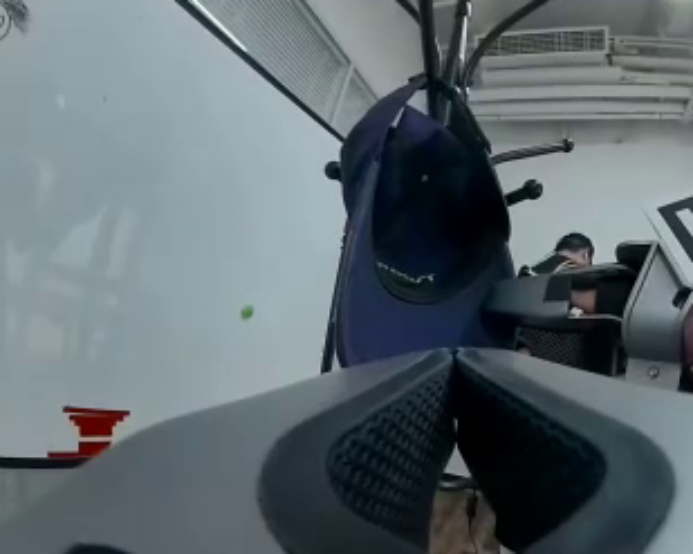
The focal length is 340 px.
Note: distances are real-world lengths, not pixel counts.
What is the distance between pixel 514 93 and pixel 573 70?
0.40 meters

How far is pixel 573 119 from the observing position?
1.78 metres

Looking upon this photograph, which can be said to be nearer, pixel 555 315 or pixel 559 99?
pixel 555 315

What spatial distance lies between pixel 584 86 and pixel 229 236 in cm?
205.9

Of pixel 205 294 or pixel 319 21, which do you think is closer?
pixel 205 294

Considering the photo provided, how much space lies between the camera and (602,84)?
1.39 meters

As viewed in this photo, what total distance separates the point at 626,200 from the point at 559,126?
710 millimetres

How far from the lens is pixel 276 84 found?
741mm

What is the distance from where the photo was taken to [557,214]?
71.45 inches

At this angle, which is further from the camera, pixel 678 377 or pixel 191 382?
pixel 191 382

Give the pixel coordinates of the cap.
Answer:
(429,205)

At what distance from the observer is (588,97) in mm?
1478

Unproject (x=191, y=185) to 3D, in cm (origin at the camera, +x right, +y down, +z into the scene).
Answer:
(-31.0, -16.5, 66.2)

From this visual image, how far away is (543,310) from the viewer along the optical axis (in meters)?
0.17

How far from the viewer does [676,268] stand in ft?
0.36

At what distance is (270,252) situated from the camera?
32.84 inches

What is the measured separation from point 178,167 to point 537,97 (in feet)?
6.56

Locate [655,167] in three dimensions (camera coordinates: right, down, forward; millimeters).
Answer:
(1951, -611, 1485)
